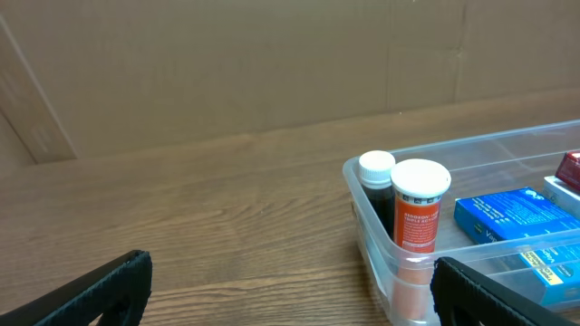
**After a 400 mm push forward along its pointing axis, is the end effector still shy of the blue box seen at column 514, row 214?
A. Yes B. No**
B

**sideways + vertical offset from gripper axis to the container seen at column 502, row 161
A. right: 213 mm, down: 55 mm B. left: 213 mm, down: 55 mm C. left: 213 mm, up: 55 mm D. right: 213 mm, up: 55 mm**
A

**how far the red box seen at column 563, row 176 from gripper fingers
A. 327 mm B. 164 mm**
A

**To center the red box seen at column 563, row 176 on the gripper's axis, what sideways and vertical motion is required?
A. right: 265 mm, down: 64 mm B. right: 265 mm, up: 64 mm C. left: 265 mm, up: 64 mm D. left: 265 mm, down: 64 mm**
A

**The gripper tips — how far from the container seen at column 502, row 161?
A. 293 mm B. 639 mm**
A

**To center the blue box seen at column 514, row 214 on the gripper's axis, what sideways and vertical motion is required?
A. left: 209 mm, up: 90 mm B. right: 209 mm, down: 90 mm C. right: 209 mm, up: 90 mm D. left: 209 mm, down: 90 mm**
B

